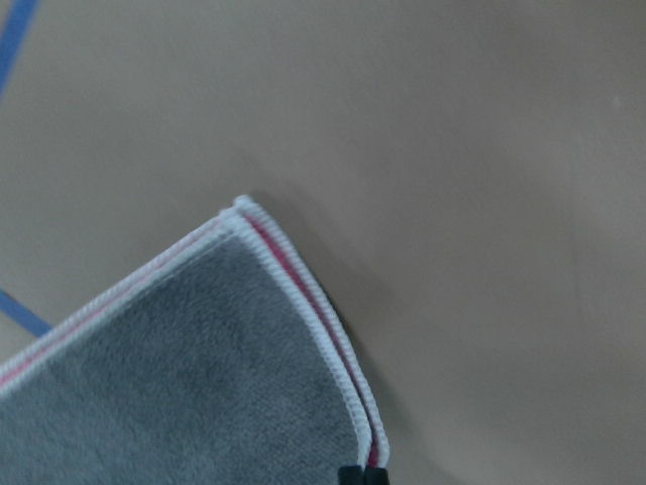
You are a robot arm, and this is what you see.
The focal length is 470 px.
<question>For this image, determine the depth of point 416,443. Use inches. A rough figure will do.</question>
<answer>Estimated at 8 in.</answer>
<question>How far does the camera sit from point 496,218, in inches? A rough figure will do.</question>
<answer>Somewhere near 7 in.</answer>
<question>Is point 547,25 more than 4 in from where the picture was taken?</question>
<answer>Yes.</answer>
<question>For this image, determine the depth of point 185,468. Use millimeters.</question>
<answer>About 191 mm from the camera.</answer>
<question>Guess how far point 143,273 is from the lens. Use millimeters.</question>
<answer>Around 190 mm.</answer>
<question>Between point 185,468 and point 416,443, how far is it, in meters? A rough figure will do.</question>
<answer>Around 0.10 m, point to point.</answer>
